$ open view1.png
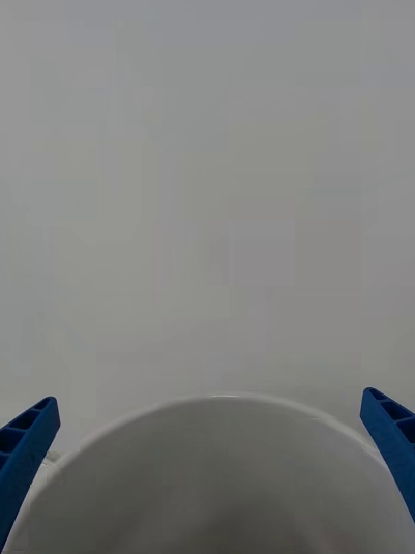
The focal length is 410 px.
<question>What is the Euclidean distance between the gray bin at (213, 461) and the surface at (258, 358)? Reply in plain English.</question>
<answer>Around 8.6cm, point to point.</answer>
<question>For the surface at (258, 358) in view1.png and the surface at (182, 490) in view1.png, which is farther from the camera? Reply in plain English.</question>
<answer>The surface at (258, 358) in view1.png, I'd say.</answer>
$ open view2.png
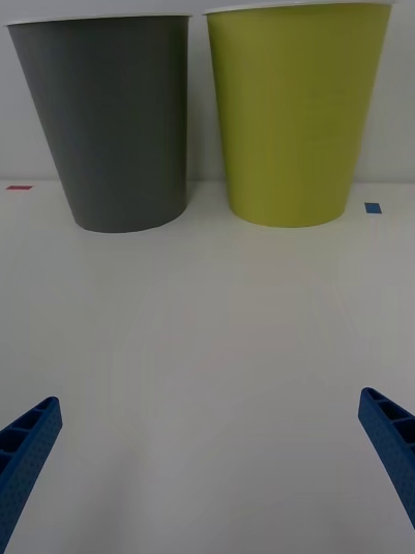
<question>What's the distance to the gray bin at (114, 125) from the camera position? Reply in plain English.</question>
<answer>Approximately 43.8cm.</answer>
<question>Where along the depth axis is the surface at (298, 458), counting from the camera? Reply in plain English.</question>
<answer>I'd estimate 23.3cm.</answer>
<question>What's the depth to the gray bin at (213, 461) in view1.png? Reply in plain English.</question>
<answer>Maybe 27.6cm.</answer>
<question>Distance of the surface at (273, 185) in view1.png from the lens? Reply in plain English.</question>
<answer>Roughly 29.3cm from the viewpoint.</answer>
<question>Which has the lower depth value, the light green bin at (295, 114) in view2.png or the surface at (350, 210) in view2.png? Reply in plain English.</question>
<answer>The light green bin at (295, 114) in view2.png.</answer>
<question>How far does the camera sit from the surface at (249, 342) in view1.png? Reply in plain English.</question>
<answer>The surface at (249, 342) in view1.png sits about 32.5cm away.</answer>
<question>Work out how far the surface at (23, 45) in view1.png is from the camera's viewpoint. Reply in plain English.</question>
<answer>37.4cm from the camera.</answer>
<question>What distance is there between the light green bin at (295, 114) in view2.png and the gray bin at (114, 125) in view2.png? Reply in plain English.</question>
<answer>I get 19.2cm.</answer>
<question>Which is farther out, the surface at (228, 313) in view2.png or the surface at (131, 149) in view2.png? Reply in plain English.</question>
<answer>The surface at (131, 149) in view2.png, it's more distant.</answer>
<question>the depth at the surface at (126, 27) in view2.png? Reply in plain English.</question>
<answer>38.6cm or so.</answer>
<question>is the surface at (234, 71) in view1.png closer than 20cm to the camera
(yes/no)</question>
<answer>No</answer>
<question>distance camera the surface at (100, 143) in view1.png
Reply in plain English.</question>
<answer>36.4cm from the camera.</answer>
